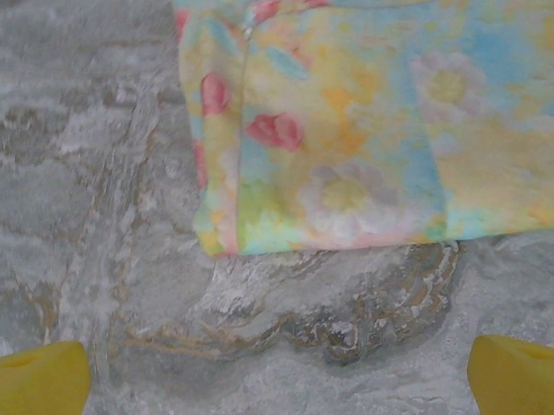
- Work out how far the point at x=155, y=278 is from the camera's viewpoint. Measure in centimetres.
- 24 cm
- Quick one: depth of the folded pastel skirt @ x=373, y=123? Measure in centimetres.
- 22 cm
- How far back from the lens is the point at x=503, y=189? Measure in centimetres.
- 20 cm
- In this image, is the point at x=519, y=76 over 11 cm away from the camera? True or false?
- true
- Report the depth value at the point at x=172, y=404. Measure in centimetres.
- 22 cm
